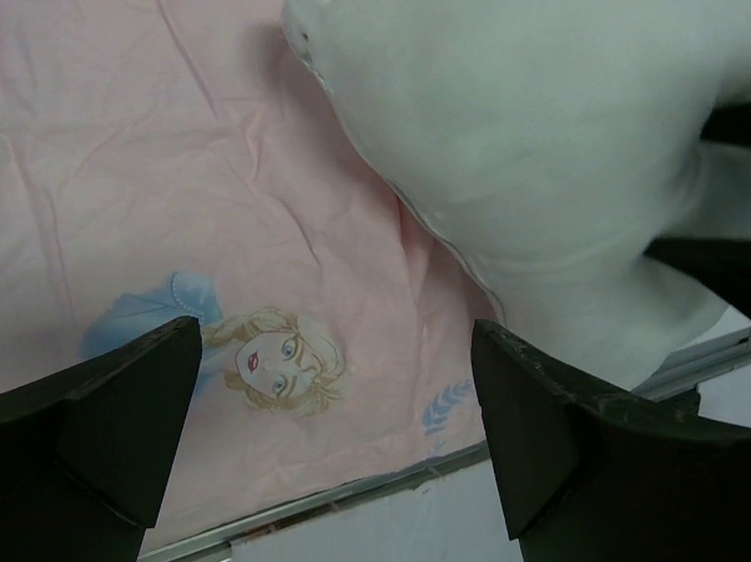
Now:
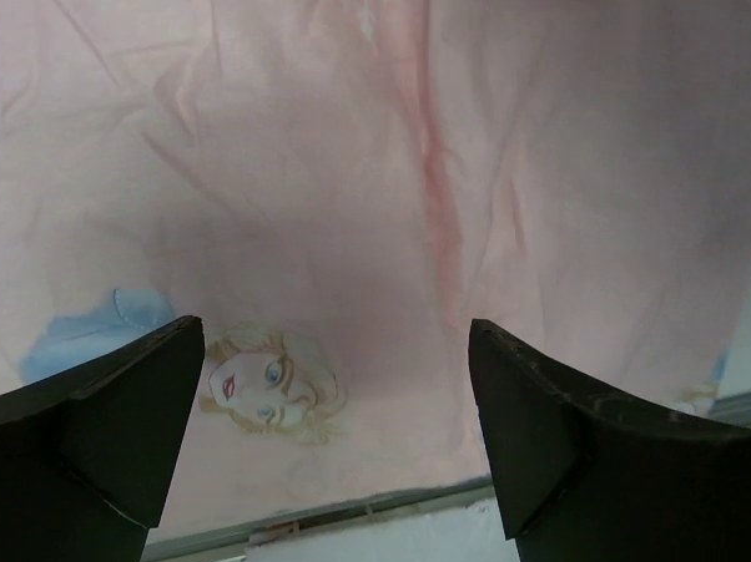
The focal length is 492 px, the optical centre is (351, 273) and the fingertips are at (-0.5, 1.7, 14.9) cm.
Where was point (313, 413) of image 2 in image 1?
[319, 379]
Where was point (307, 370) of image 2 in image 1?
[314, 346]
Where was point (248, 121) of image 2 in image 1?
[295, 153]
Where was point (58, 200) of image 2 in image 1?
[150, 196]
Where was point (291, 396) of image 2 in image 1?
[302, 367]
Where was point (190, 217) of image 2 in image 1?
[242, 218]
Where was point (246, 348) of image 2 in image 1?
[266, 329]
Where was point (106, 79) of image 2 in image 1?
[209, 113]
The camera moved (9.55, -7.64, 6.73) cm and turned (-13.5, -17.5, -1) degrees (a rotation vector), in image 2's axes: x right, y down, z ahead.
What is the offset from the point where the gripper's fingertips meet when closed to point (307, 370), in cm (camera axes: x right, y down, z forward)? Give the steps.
Same point in image 1: (314, 346)
Lens distortion: small
Corrected for the turn = (314, 346) rotated by (13.5, 17.5, 1) degrees = (467, 230)
Shift in x = 467 - 307 = 160 px
Pixels from centre = 467 - 351 = 116 px
Depth = (focal length × move right - pixels from centre × move ahead) / shift = (492 × 9.55 - 116 × 6.73) / 160 = (4698.6 - 780.68) / 160 = 3917.92 / 160 = 24.5 cm
Right of the camera = (x - centre x) × depth / focal length = (307 - 351) × 24.5 / 492 = -2.2 cm
Down from the camera = (y - centre y) × depth / focal length = (370 - 273) × 24.5 / 492 = 4.8 cm
From the fingertips = (right, down, depth) - fingertips = (-2.2, 4.8, 24.5) - (-0.5, 1.7, 14.9) = (-1.7, 3.1, 9.6) cm
If I closed now, would that point be between the fingertips? no
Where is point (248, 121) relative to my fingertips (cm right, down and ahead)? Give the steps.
Same point in image 1: (295, 153)
Lens distortion: small
Corrected for the turn = (295, 153) rotated by (13.5, 17.5, 1) degrees = (453, 17)
Shift in x = 453 - 248 = 205 px
Pixels from centre = 453 - 351 = 102 px
Depth = (focal length × move right - pixels from centre × move ahead) / shift = (492 × 9.55 - 102 × 6.73) / 205 = (4698.6 - 686.46) / 205 = 4012.14 / 205 = 19.6 cm
Right of the camera = (x - centre x) × depth / focal length = (248 - 351) × 19.6 / 492 = -4.1 cm
Down from the camera = (y - centre y) × depth / focal length = (121 - 273) × 19.6 / 492 = -6.1 cm
From the fingertips = (right, down, depth) - fingertips = (-4.1, -6.1, 19.6) - (-0.5, 1.7, 14.9) = (-3.6, -7.8, 4.7) cm
If I closed now, would that point be between the fingertips? no
